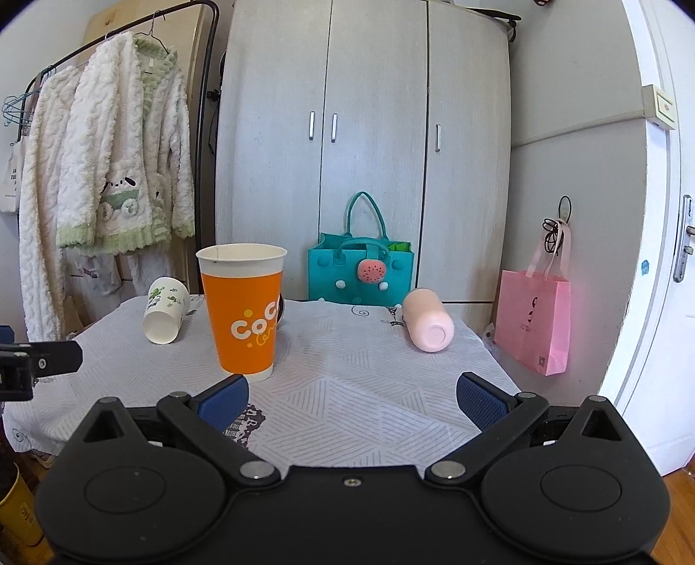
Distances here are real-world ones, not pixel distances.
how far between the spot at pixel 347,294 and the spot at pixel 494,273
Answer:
~24.7 in
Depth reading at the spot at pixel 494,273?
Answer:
Roughly 46.0 in.
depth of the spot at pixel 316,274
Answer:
Close to 35.2 in.
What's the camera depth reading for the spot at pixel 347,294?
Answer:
Approximately 36.1 in.
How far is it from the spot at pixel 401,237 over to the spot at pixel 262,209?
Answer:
Just about 18.7 in.
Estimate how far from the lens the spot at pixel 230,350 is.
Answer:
That's 11.9 in.
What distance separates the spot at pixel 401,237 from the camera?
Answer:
Close to 42.4 in.
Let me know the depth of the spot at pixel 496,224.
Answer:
It's roughly 43.5 in from the lens.
